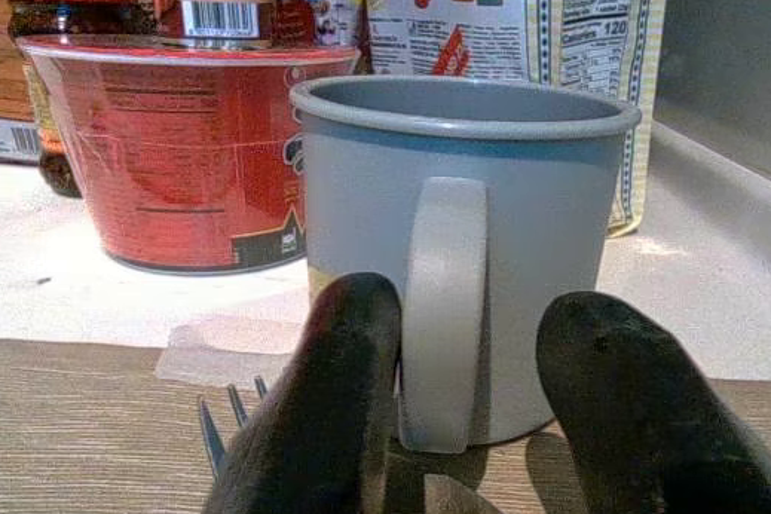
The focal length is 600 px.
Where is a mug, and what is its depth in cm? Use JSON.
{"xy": [464, 187], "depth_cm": 12.4}
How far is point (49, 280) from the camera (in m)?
0.225
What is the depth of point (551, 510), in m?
0.126
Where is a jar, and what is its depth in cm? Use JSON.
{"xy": [48, 5], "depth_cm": 28.6}
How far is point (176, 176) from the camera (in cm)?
21.5
